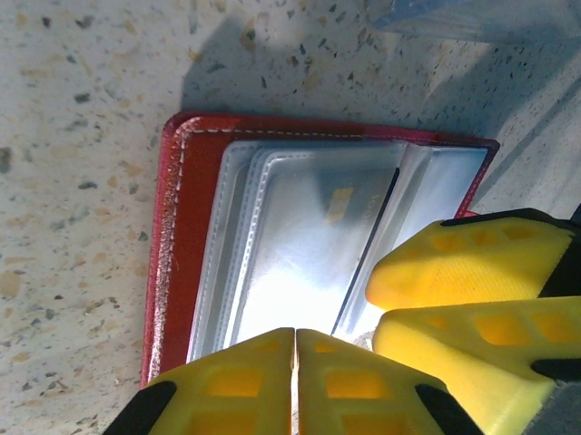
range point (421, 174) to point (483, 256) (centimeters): 3
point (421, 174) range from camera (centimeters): 13
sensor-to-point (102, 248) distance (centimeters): 7
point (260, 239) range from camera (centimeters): 9
